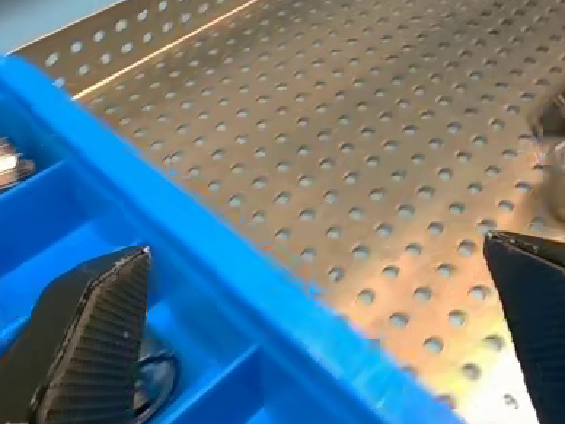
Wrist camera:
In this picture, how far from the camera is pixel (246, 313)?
15 centimeters.
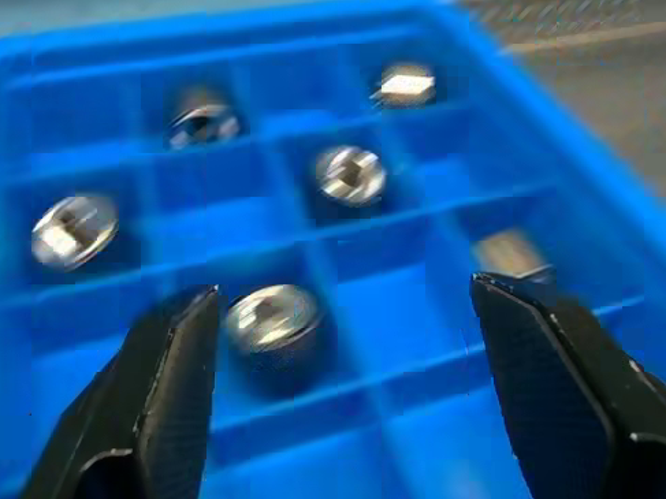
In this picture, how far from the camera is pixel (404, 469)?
15 centimeters.
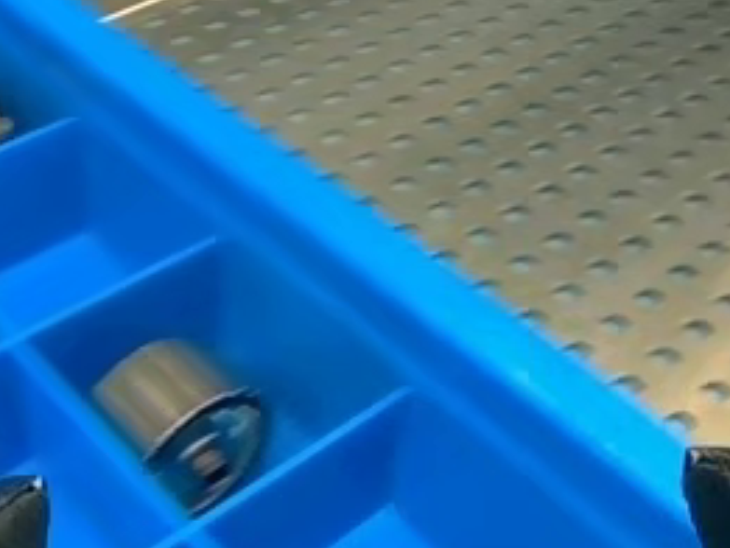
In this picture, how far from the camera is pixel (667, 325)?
31 centimeters.
